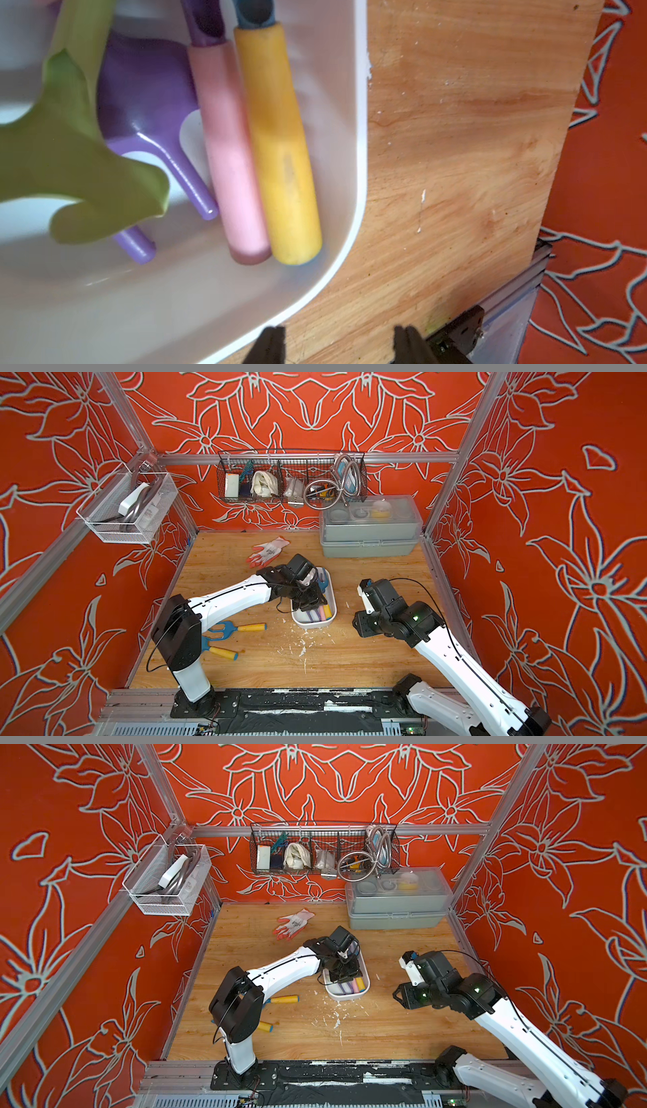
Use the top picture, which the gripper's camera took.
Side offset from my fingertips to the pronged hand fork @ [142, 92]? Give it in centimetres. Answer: Left: 7.1 centimetres
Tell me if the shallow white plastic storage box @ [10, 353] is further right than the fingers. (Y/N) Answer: N
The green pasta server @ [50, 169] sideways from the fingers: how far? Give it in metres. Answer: Left: 0.084 metres
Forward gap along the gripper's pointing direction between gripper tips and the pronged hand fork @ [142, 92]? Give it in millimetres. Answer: 57 millimetres
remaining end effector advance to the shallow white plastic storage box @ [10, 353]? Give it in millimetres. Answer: 16 millimetres
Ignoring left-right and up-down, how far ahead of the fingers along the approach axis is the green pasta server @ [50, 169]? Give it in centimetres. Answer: 2.3 centimetres
